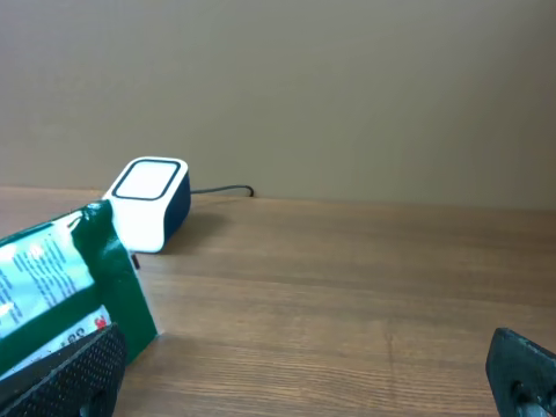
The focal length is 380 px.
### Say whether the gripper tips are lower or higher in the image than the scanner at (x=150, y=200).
In the image, the gripper tips appear lower than the scanner at (x=150, y=200).

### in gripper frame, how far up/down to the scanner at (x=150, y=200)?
Move the gripper 11.5 cm down.

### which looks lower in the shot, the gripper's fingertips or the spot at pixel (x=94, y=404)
In the shot, the spot at pixel (x=94, y=404) appears lower than the gripper's fingertips.

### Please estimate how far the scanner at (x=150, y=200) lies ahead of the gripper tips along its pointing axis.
35.3 cm in the pointing direction.

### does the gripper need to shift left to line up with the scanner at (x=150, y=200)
yes

